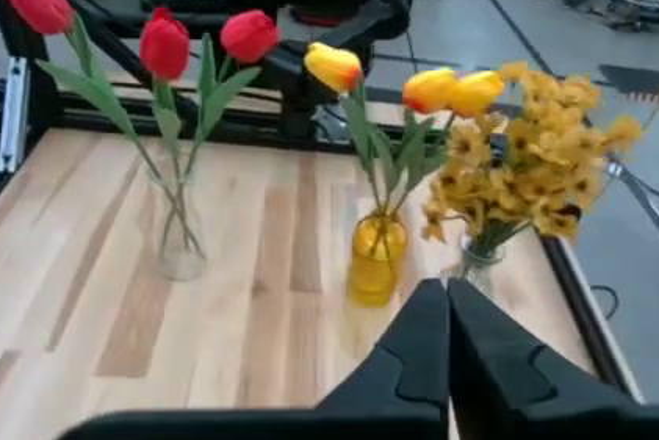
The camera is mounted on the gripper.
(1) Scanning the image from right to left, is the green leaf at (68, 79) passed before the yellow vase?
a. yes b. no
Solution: b
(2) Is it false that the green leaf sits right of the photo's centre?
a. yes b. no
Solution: a
